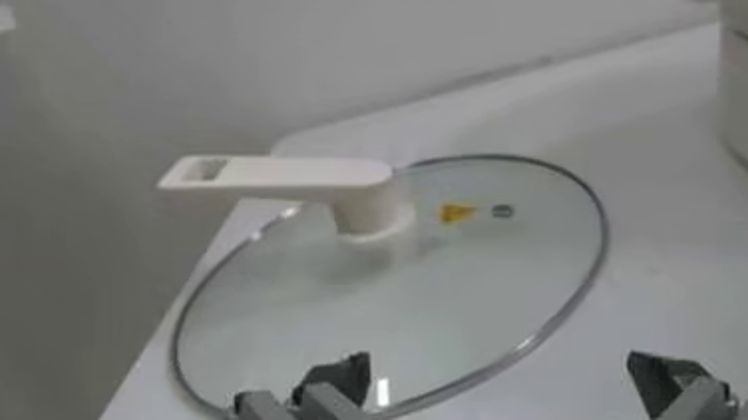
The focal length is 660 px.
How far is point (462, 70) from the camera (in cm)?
72.4
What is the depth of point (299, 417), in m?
0.188
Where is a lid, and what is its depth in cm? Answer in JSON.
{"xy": [446, 297], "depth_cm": 37.6}
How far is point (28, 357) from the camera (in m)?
0.893
